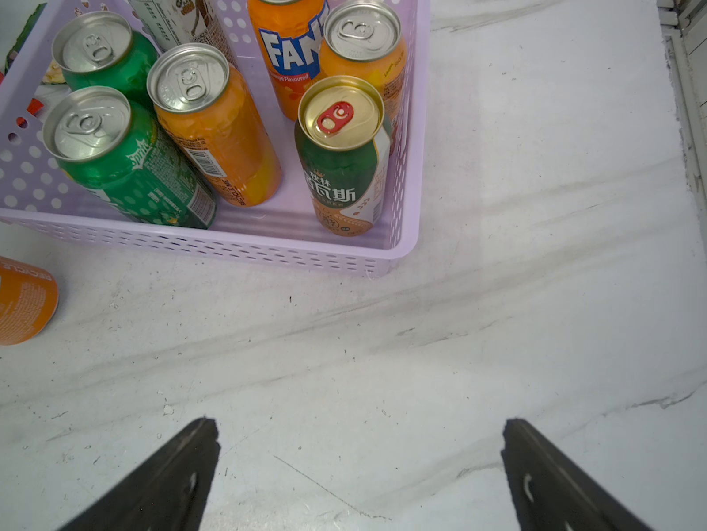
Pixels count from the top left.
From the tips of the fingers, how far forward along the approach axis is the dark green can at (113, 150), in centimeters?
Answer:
13.0 centimeters
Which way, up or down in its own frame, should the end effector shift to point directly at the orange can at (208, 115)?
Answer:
up
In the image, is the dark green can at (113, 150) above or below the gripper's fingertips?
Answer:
above
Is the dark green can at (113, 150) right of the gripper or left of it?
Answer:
left
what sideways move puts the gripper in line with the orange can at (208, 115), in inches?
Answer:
4.0 inches left
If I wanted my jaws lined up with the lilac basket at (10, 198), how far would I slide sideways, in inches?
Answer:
11.4 inches left
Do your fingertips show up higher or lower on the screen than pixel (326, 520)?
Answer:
higher
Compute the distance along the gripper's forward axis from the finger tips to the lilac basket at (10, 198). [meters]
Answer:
0.175 meters
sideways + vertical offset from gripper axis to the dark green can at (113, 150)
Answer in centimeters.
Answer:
15.5 centimeters left, then 6.5 centimeters up
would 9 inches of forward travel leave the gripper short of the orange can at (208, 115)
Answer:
no
